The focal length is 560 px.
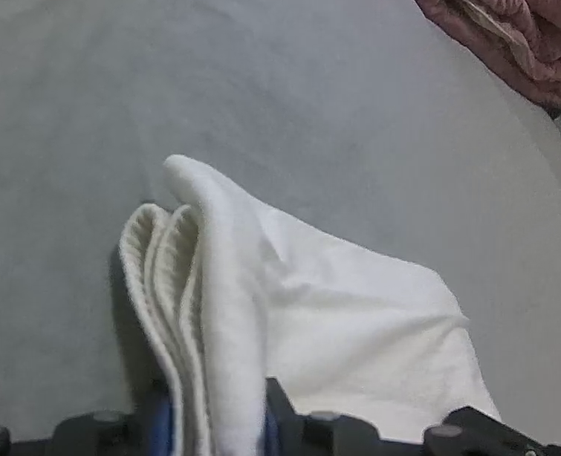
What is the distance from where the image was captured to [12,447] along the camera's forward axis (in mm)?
84

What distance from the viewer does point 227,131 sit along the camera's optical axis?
0.813 feet

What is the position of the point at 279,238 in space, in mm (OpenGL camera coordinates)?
(0, -4, -196)

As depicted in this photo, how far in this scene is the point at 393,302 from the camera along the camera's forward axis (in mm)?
215

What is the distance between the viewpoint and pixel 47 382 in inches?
5.01

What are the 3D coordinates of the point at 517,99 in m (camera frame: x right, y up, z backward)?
(0.414, 0.223, -0.877)

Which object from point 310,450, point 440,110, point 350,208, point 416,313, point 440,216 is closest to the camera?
point 310,450

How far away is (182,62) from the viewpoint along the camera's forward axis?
0.258 m

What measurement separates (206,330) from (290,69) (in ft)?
0.771

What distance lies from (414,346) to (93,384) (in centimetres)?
12.7

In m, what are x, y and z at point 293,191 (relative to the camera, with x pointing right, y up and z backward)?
(0.006, 0.017, -0.255)

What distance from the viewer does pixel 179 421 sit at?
12.5cm

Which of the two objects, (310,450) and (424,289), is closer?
(310,450)

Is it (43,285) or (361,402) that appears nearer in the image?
(43,285)

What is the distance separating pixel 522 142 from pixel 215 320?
2.137ft

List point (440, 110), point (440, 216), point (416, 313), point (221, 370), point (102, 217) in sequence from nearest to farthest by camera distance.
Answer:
point (221, 370) < point (102, 217) < point (416, 313) < point (440, 216) < point (440, 110)

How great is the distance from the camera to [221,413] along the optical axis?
12.2cm

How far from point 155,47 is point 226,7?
0.100 meters

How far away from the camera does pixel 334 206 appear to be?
272 millimetres

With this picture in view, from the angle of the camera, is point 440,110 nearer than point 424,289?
No

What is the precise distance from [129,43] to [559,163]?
2.423 ft

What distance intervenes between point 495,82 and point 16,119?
81.0 cm

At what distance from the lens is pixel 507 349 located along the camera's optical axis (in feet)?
1.049
